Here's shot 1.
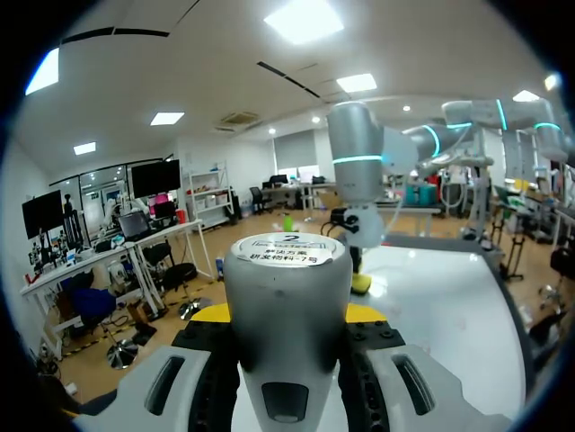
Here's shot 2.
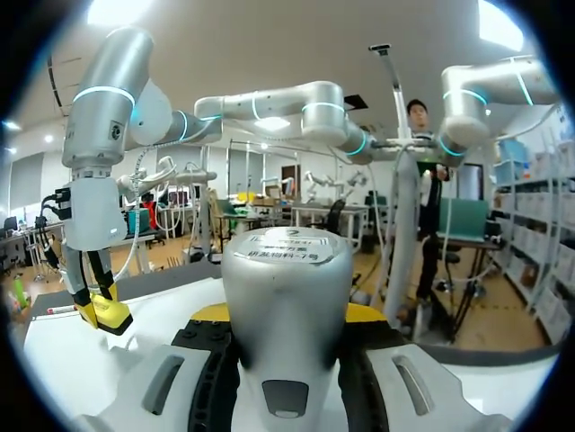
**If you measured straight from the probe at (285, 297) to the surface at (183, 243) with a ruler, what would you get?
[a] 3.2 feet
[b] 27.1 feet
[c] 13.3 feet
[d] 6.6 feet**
[c] 13.3 feet

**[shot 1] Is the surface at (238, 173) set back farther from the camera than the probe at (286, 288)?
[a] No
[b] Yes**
[b] Yes

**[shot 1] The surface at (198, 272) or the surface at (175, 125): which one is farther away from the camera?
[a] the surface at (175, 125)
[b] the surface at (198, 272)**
[a] the surface at (175, 125)

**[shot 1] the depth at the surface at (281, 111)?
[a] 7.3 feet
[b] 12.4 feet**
[b] 12.4 feet

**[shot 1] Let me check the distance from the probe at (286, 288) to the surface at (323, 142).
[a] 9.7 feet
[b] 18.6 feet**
[b] 18.6 feet

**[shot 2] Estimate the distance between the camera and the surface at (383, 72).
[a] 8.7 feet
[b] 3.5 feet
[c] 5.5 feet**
[c] 5.5 feet

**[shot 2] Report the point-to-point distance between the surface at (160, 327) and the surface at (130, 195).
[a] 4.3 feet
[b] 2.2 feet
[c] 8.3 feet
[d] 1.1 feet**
[a] 4.3 feet

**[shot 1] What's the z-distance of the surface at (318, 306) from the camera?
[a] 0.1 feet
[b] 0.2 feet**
[b] 0.2 feet

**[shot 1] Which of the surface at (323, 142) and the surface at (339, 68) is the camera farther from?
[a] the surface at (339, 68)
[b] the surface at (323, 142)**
[b] the surface at (323, 142)

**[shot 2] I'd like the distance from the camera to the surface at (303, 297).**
0.2 feet.

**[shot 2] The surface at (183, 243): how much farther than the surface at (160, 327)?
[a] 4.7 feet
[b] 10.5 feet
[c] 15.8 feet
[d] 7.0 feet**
[b] 10.5 feet

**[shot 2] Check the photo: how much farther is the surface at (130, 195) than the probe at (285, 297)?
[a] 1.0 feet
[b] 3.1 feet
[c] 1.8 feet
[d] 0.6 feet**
[b] 3.1 feet

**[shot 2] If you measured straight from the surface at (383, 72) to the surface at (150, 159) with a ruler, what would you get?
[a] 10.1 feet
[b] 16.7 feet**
[b] 16.7 feet

